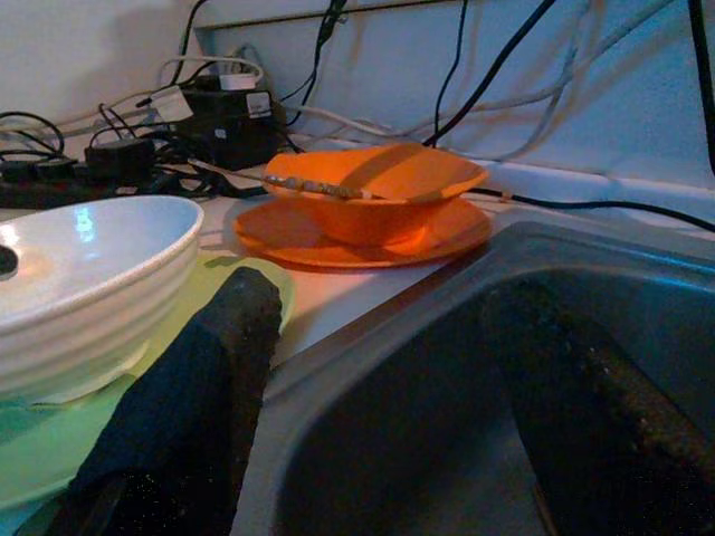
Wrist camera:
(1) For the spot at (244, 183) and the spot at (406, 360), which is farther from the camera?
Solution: The spot at (244, 183) is the more distant one.
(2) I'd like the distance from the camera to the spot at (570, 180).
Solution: Depth: 418 mm.
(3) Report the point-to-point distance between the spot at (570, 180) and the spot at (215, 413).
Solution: Straight line: 429 mm.
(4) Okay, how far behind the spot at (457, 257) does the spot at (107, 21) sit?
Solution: Looks like 314 mm.
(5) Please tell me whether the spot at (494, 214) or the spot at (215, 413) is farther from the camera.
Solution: The spot at (494, 214) sits farther back.
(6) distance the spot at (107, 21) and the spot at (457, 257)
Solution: roughly 651 mm
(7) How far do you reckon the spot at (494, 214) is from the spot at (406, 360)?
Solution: Around 215 mm.
